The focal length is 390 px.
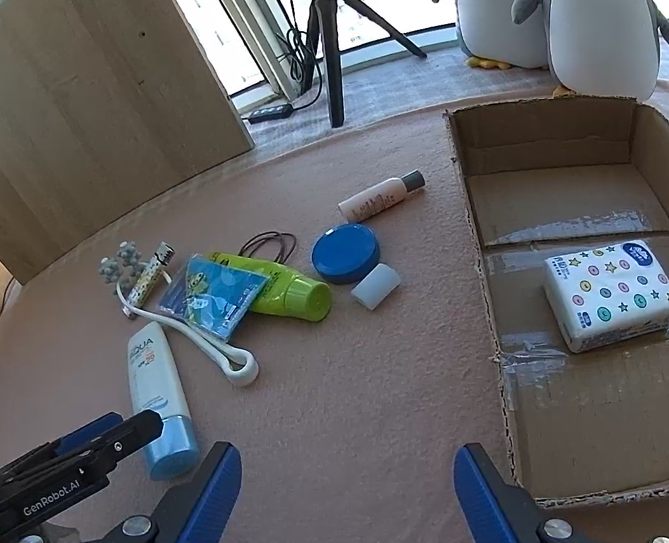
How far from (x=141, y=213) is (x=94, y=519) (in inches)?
15.50

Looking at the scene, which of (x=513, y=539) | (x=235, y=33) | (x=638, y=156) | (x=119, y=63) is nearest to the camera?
(x=513, y=539)

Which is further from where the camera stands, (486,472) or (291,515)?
(291,515)

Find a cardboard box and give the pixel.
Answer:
(497, 313)

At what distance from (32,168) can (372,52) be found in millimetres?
530

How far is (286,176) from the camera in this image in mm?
399

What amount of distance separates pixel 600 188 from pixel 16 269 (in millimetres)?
871

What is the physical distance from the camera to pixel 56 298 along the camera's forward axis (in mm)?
482

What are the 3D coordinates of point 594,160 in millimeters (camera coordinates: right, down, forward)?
(207, -101, 261)

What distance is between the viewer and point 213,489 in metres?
0.084

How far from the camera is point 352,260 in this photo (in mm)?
278

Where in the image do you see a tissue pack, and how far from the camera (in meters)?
(614, 294), 0.171 meters

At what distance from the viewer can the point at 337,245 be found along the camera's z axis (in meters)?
0.292

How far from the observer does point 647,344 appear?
16.9 centimetres

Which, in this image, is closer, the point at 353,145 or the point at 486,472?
the point at 486,472

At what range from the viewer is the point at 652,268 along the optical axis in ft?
0.561

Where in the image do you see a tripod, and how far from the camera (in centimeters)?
(328,33), 38.7 centimeters

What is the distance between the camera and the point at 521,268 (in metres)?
0.233

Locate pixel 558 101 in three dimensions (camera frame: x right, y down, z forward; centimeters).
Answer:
(16.0, -13.4, 23.8)

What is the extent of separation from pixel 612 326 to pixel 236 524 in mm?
247
